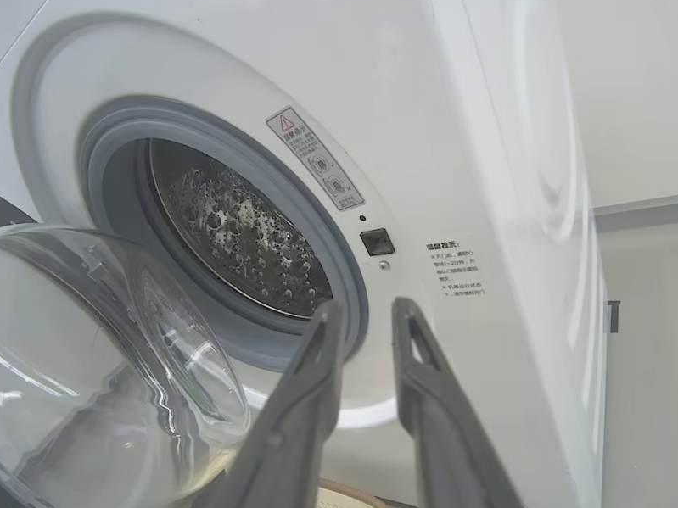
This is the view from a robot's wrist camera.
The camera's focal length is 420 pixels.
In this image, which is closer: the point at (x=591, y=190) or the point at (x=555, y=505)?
The closer one is the point at (x=555, y=505).
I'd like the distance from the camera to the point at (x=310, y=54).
22.4cm or so.
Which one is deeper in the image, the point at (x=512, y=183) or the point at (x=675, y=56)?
The point at (x=675, y=56), by depth.
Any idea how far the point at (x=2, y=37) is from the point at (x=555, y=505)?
roughly 63.4cm
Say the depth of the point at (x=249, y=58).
24.4cm, roughly.
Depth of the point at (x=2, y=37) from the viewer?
It's 32.6cm away.
